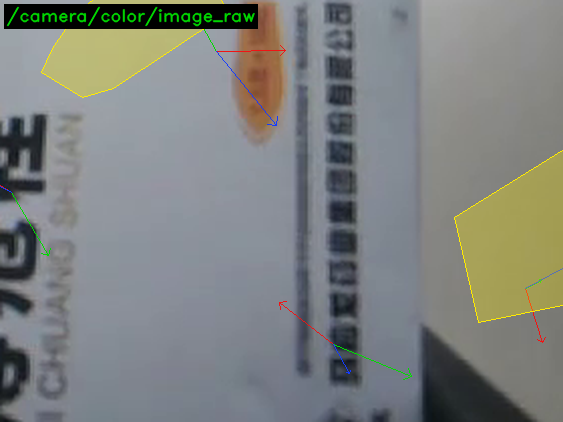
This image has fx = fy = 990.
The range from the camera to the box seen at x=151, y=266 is 9.3 cm.
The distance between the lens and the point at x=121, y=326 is 9.1 cm.
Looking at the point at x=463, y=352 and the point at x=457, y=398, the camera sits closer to the point at x=457, y=398.
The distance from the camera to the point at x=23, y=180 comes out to 9.3 cm.
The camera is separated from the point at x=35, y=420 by 9.0 cm.
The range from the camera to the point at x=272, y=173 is 9.5 cm.
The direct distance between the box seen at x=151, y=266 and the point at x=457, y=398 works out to 3.0 cm.
